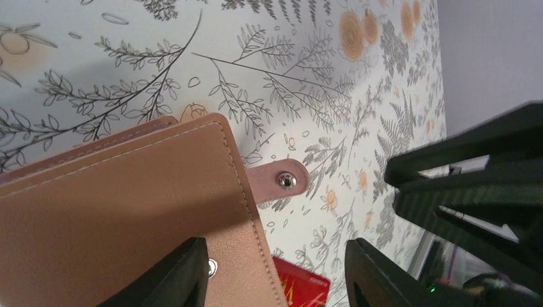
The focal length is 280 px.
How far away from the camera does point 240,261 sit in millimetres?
108

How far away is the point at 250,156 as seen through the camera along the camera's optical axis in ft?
0.524

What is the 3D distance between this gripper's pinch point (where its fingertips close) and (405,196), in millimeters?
61

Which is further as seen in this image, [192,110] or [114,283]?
[192,110]

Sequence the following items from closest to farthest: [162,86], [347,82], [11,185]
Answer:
1. [11,185]
2. [162,86]
3. [347,82]

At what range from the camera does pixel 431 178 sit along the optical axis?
11.7 cm

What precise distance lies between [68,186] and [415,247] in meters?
0.437

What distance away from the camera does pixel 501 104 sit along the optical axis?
1.617 feet

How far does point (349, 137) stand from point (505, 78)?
16.57 inches

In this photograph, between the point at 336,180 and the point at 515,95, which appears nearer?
the point at 336,180

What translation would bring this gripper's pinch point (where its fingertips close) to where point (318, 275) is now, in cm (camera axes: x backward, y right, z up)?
(-11.7, 3.3, -6.0)

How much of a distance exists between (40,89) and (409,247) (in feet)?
1.382

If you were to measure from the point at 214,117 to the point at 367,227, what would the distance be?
23.6cm

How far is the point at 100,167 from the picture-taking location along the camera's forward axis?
0.081 metres

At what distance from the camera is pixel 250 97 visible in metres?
0.157

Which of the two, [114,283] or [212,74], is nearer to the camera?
[114,283]

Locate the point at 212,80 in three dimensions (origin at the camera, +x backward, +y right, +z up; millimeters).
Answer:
(-139, -30, 36)

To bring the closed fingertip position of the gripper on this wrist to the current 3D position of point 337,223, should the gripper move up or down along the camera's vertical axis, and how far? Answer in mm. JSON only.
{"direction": "down", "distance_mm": 25}

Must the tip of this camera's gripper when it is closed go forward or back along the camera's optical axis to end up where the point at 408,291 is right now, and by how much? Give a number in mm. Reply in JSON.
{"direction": "back", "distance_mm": 37}

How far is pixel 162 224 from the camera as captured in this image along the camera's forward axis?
0.092 meters

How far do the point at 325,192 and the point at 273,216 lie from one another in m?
0.059

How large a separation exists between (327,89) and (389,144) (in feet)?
0.449

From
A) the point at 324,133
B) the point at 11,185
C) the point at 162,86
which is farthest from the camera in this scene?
the point at 324,133

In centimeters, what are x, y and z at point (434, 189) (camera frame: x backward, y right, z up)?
(-11.2, 6.6, -1.5)

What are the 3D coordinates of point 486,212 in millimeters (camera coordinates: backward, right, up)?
(-137, 107, -30)

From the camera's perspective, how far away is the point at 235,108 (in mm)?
150

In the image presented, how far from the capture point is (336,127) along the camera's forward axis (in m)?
0.226
